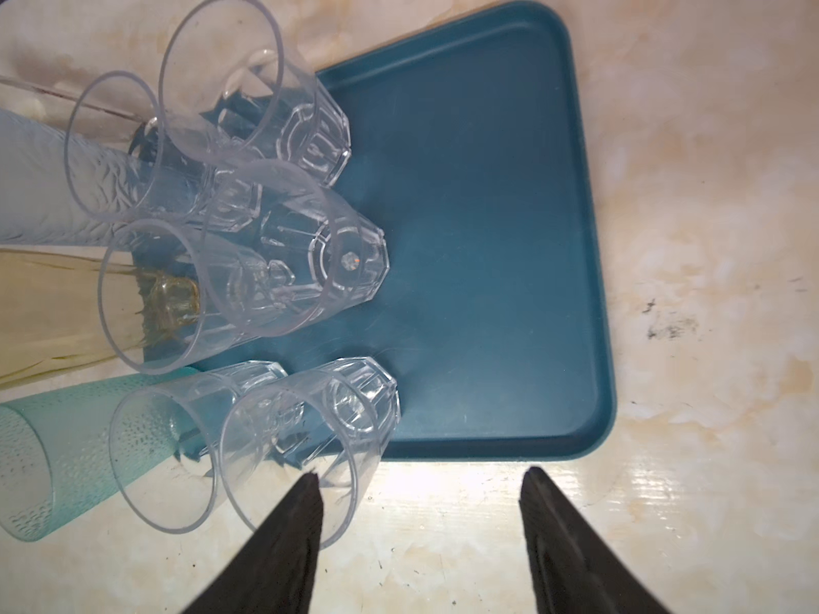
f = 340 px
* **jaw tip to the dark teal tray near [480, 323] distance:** 15 cm
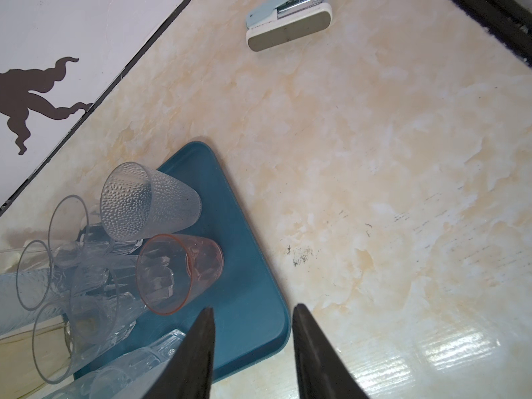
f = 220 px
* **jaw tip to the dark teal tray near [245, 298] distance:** 19 cm
